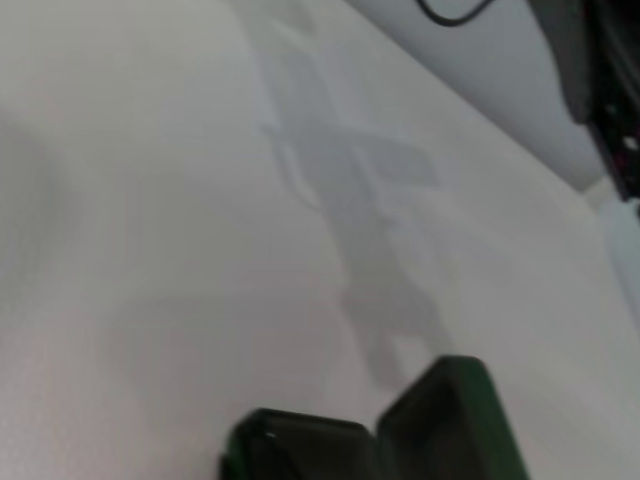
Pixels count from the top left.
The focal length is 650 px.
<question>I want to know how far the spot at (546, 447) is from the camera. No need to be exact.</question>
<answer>15 in</answer>
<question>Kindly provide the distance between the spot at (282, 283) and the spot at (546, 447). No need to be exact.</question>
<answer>7 in</answer>
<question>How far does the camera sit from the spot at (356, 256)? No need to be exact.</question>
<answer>15 in</answer>
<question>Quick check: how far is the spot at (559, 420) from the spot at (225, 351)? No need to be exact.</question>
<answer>9 in</answer>
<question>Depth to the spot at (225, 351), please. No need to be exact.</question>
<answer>11 in</answer>
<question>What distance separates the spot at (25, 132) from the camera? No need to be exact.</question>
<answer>11 in</answer>
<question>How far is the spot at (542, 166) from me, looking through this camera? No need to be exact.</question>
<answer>27 in</answer>
